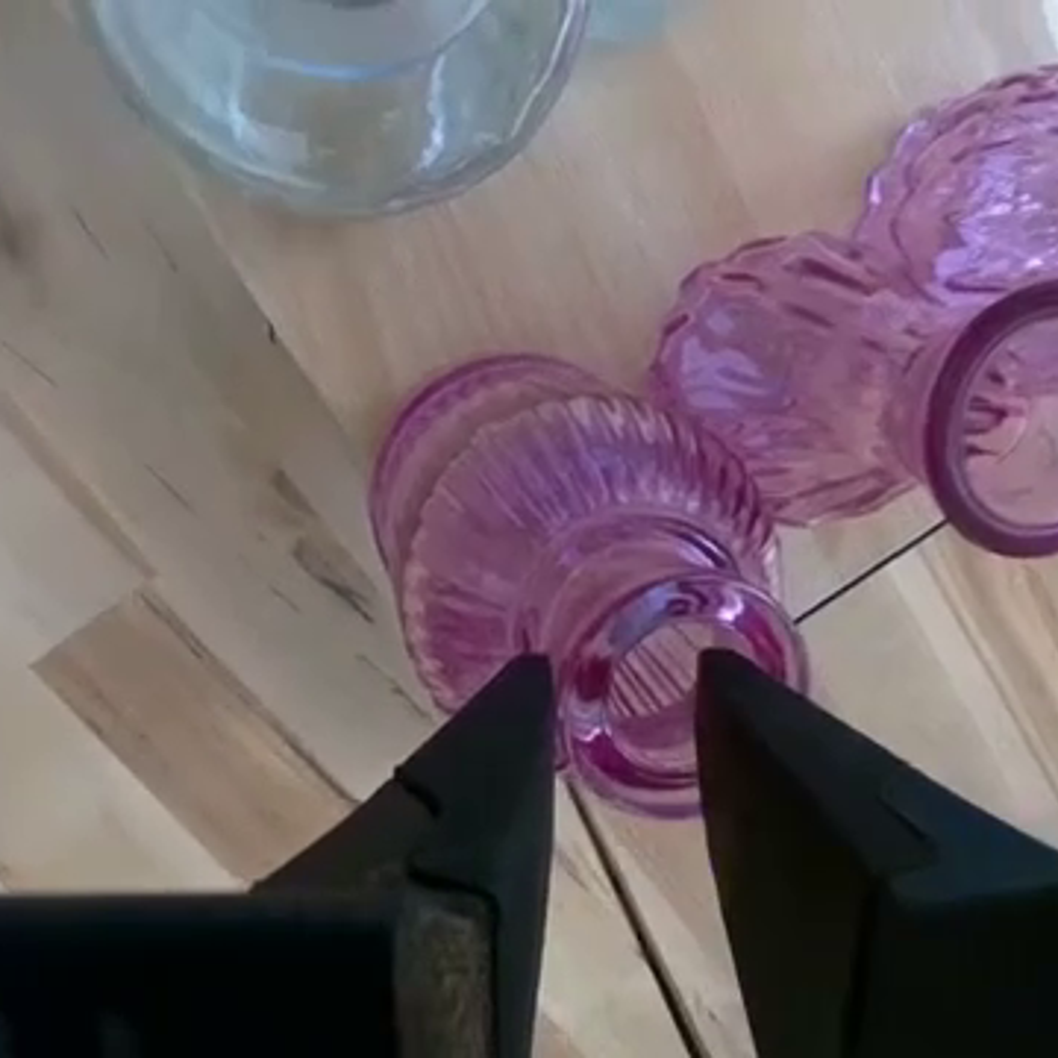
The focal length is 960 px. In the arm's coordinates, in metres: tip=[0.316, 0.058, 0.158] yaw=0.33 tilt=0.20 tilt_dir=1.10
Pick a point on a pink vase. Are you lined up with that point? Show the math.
Pink vase: at (574, 530)
Where the gripper would land: (623, 680)
Gap right in the image ≈ -0.001 m
Gap up in the image ≈ 0.013 m
Image right, in the arm's axes = (cos(yaw), sin(yaw)) = (cos(0.33), sin(0.33)) = (0.946, 0.324)
Image up, in the arm's axes = (-sin(yaw), cos(yaw)) = (-0.324, 0.946)
Move = gap right * image right + gap up * image up = -0.001 * (0.946, 0.324) + 0.013 * (-0.324, 0.946) = (-0.005, 0.012) m
Target = tip + move = (0.316, 0.058) + (-0.005, 0.012) = (0.311, 0.070) m
Length of the move = sqrt((-0.005)^2 + 0.012^2) = 0.013 m
Lined up (within 0.02 m)? 0.013 < 0.02, so yes
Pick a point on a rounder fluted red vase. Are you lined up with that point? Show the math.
Rounder fluted red vase: at (792, 362)
Where the gripper would land: (623, 680)
Gap right in the image ≈ 0.057 m
Gap up in the image ≈ 0.032 m
Image right, in the arm's axes = (cos(yaw), sin(yaw)) = (cos(0.33), sin(0.33)) = (0.946, 0.324)
Image up, in the arm's axes = (-sin(yaw), cos(yaw)) = (-0.324, 0.946)
Move = gap right * image right + gap up * image up = 0.057 * (0.946, 0.324) + 0.032 * (-0.324, 0.946) = (0.044, 0.049) m
Target = tip + move = (0.316, 0.058) + (0.044, 0.049) = (0.360, 0.107) m
Length of the move = sqrt(0.044^2 + 0.049^2) = 0.066 m
Lined up (within 0.02 m)? 0.066 >= 0.02, so no
